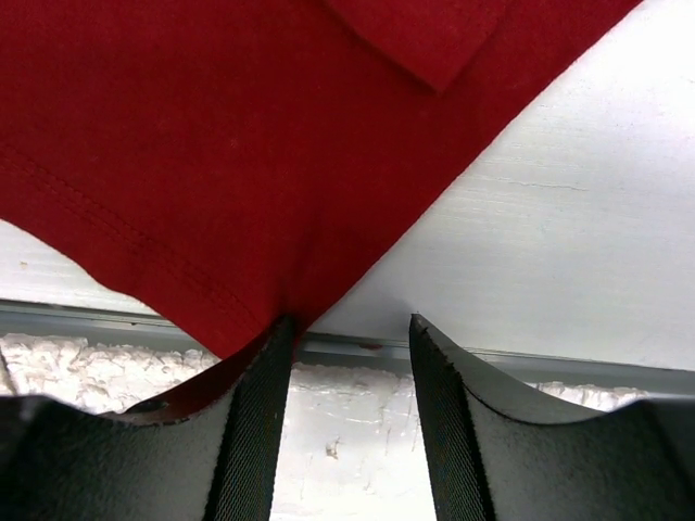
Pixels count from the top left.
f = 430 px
<question>I'd like the distance from the camera to the dark red shirt at (217, 141). Tell me briefly.</question>
<answer>Approximately 12 centimeters.</answer>
<question>Guess how far point (142, 204) is from the lens. Tell me briefly.</question>
<answer>I'd say 13 centimeters.</answer>
<question>Of point (446, 139) and point (35, 300), which lies nearer to the camera? Tell me briefly.</question>
<answer>Closer: point (446, 139)</answer>
<question>Depth of point (19, 166) from the viewer? Tell me briefly.</question>
<answer>Depth: 12 centimeters.</answer>
<question>Calculate the distance from the dark red shirt at (217, 141) to point (446, 139). Tell me briefly.</question>
<answer>Straight line: 6 centimeters.</answer>
<question>What distance is point (119, 319) from the camera at? Tell me briefly.</question>
<answer>Roughly 15 centimeters.</answer>
<question>Find the distance between point (113, 203) and point (19, 166). Tell me briefly.</question>
<answer>Roughly 3 centimeters in a straight line.</answer>
